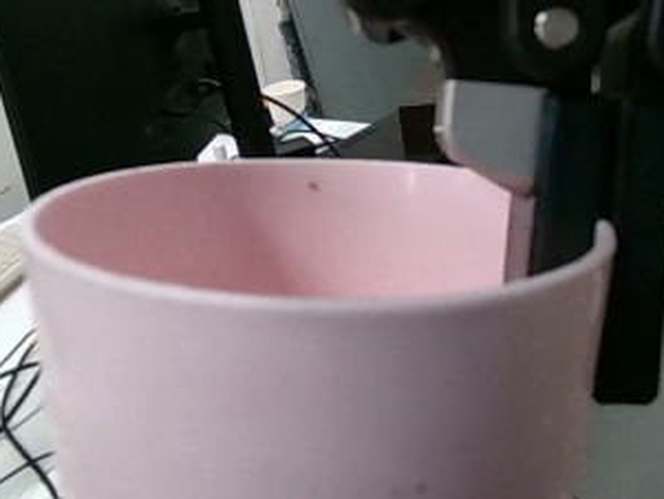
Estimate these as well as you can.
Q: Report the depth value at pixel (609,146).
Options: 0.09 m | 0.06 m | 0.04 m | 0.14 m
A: 0.14 m
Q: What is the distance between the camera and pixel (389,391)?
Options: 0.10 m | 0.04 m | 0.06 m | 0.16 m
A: 0.10 m
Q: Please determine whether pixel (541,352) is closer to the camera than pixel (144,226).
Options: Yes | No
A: Yes
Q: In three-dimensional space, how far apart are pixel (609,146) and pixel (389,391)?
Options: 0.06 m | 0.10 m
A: 0.06 m
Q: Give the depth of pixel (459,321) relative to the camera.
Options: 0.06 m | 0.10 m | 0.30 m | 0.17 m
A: 0.10 m
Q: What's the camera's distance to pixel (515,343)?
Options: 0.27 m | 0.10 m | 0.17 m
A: 0.10 m
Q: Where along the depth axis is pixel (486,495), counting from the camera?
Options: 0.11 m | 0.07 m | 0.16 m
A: 0.11 m
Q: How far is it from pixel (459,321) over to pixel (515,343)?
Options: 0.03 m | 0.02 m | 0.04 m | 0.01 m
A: 0.01 m
